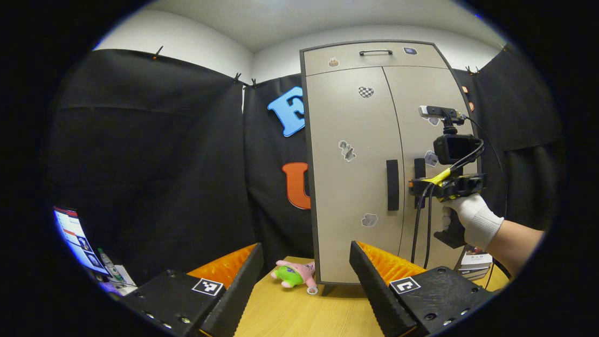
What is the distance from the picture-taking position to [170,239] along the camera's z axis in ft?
2.004

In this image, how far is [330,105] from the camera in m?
0.484

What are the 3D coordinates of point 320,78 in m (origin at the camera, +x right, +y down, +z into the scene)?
(0.065, -0.333, 0.493)

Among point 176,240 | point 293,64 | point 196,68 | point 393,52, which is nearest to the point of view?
point 393,52

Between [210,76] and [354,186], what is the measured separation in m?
1.113

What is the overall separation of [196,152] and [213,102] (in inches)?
14.65

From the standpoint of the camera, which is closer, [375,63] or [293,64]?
[375,63]

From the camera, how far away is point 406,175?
0.421 m

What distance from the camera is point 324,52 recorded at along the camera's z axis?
48.8 cm

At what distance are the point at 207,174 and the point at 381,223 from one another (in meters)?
0.851

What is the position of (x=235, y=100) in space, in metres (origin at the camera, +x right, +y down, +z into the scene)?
(-0.430, -0.519, 1.020)

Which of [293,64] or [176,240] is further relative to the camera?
[293,64]

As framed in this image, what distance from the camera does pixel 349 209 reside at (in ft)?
1.557

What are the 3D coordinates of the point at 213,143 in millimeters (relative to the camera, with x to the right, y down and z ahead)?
(-487, -160, 886)

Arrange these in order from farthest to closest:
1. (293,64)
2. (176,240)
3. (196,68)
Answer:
(293,64), (196,68), (176,240)

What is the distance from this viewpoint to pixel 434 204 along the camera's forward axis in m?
0.395

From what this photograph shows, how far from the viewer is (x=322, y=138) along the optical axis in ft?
1.620

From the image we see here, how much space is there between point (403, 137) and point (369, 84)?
0.211m

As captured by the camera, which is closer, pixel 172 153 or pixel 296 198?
pixel 172 153

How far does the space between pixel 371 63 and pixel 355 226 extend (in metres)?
0.599

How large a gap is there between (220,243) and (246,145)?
2.323 feet

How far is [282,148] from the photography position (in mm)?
1031

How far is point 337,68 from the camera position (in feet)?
1.560
